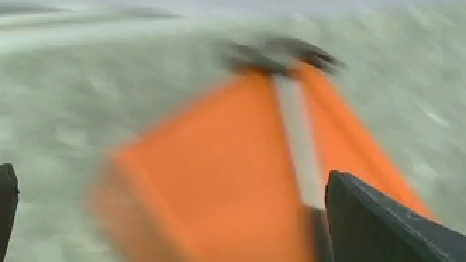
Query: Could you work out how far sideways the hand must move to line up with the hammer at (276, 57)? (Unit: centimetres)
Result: 6.1 centimetres right.
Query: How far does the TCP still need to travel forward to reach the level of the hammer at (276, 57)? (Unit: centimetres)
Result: The hammer at (276, 57) is 19.3 centimetres ahead.
